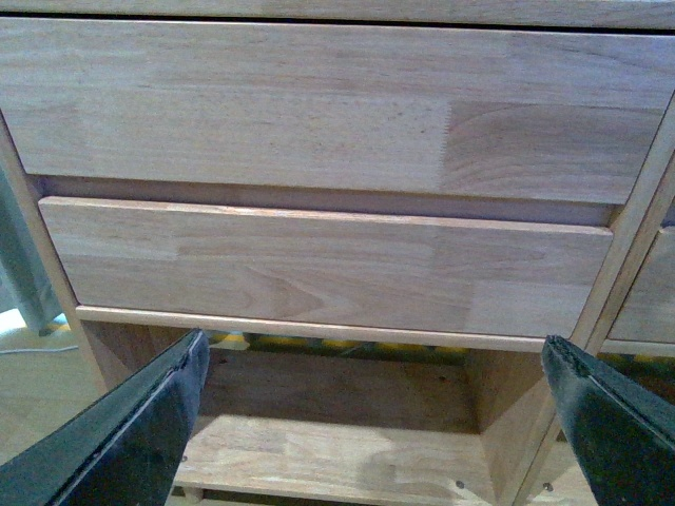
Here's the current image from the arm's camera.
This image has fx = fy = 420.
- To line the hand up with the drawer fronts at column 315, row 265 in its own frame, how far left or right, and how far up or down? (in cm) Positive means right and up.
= -2.9, -14.6
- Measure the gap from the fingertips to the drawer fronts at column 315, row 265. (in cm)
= 32.0
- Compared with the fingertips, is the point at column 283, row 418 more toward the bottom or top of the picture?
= bottom
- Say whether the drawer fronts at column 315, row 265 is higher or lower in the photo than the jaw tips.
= higher
